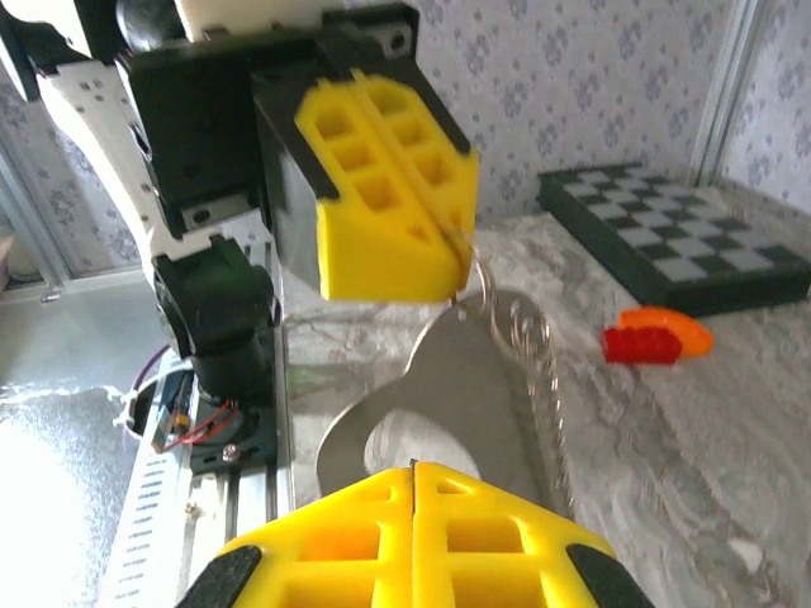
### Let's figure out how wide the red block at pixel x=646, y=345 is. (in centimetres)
approximately 3.4 cm

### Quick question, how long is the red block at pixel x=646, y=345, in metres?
approximately 0.072 m

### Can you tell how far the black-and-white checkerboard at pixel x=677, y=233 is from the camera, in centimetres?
approximately 59.8 cm

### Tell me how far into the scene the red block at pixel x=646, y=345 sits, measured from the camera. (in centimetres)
approximately 46.9 cm

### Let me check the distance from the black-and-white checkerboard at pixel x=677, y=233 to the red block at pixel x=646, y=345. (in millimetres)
approximately 205 mm

